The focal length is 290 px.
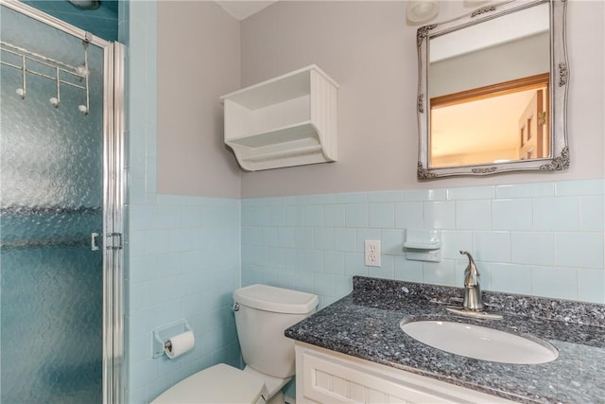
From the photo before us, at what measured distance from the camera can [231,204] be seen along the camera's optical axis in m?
1.77

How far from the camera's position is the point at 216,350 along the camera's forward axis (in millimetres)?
1633

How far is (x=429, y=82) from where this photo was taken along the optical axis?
3.98 feet

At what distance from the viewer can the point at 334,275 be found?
145 cm

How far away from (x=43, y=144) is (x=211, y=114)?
0.77 m

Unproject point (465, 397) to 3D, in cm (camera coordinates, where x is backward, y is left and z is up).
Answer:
(-68, -38, -45)

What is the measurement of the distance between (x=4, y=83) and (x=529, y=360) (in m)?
1.96

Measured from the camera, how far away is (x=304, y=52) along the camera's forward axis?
1.60m

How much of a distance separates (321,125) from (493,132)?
0.69 metres

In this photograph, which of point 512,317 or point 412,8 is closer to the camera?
point 512,317

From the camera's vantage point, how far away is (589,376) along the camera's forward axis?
654mm

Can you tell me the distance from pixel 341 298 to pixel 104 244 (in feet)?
3.56

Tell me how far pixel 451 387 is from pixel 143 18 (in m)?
1.83

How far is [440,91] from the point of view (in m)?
1.20

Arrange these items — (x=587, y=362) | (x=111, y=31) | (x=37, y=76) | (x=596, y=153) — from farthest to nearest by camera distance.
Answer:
(x=111, y=31), (x=37, y=76), (x=596, y=153), (x=587, y=362)

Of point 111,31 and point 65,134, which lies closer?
point 65,134

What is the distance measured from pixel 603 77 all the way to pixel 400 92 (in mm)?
645

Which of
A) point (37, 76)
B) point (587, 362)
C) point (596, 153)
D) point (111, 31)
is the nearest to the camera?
point (587, 362)

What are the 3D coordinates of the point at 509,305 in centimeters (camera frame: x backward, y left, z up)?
(-104, -74, -37)

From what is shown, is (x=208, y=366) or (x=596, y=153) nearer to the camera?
(x=596, y=153)

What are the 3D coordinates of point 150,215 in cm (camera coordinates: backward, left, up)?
(-136, 70, -6)

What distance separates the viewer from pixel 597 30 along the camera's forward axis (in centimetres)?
96

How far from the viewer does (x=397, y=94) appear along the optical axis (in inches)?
51.1
